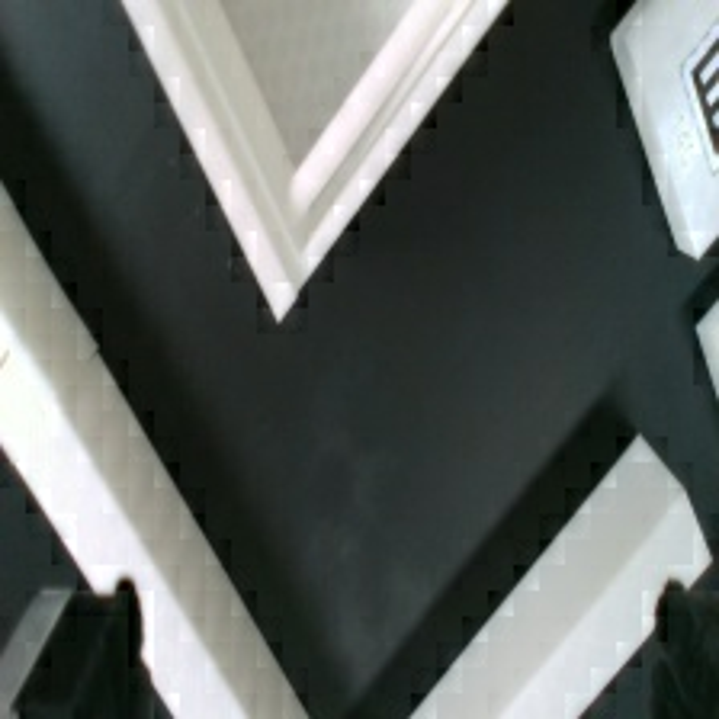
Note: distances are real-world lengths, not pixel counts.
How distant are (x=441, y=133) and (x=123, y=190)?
0.115m

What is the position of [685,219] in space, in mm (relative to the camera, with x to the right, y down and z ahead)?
(114, -27, 180)

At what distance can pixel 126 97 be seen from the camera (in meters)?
0.178

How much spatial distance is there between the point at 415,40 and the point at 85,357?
5.33 inches

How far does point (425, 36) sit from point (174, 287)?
4.32 inches

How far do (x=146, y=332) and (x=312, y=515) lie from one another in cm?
7.5

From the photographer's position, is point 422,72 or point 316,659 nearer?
point 422,72

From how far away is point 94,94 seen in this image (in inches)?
6.97

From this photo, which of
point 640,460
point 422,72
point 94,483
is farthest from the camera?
point 640,460

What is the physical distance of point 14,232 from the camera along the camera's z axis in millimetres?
176

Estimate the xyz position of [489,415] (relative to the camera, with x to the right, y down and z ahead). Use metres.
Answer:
(0.050, 0.014, 0.202)

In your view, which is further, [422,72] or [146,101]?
[146,101]

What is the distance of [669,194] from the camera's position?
182 millimetres

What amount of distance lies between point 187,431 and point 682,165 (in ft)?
0.619

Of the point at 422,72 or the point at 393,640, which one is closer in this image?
the point at 422,72

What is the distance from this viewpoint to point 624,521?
0.624 ft

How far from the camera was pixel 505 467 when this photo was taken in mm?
206

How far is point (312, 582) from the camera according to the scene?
0.693ft

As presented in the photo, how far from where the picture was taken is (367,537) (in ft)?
0.685

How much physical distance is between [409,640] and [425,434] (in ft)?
0.175

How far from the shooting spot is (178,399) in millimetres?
196

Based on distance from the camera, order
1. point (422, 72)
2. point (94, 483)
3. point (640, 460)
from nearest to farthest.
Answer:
1. point (422, 72)
2. point (94, 483)
3. point (640, 460)

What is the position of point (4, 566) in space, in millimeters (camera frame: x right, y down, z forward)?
(-145, 48, 204)
